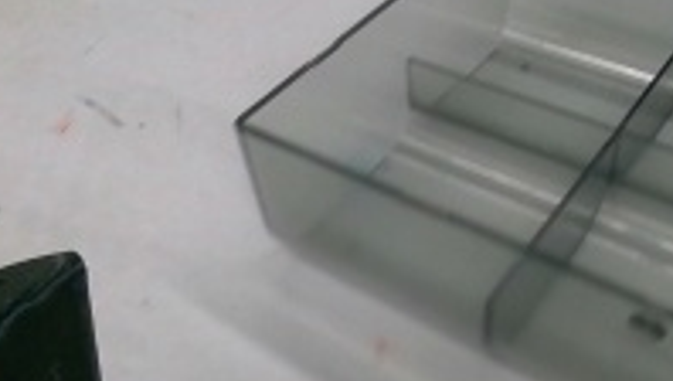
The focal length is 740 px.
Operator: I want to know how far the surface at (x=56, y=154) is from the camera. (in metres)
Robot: 0.230
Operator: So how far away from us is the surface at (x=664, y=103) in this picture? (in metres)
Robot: 0.194
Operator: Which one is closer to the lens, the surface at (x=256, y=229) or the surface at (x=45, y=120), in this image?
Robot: surface at (x=256, y=229)
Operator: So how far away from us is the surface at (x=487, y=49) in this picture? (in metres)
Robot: 0.236
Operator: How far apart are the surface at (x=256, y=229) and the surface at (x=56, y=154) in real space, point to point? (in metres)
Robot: 0.073
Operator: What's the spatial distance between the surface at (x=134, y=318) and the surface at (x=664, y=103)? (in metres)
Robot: 0.148
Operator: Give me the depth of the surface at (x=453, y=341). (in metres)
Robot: 0.164
